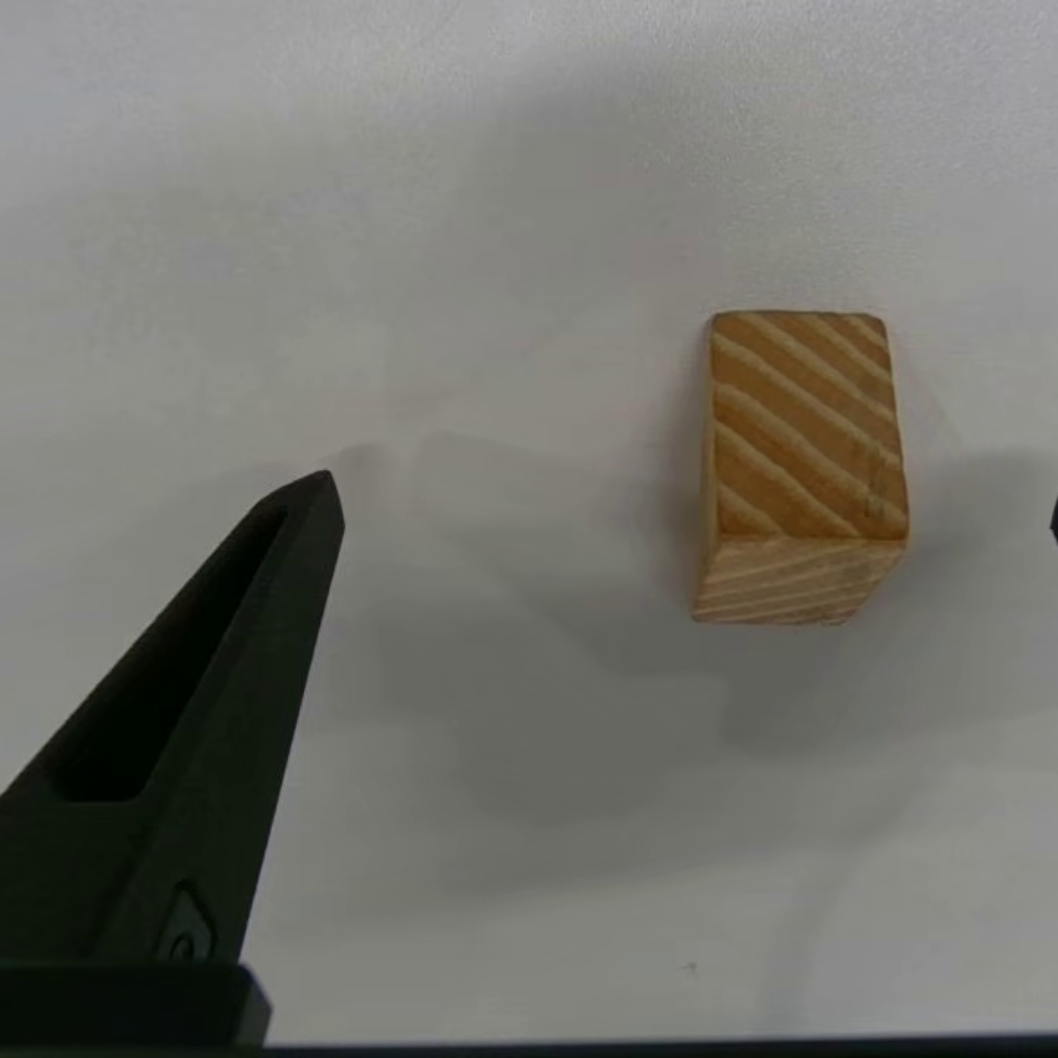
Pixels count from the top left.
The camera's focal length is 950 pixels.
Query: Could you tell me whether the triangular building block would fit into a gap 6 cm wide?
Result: Yes
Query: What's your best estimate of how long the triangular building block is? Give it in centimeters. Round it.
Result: 5
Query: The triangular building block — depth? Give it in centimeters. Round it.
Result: 12
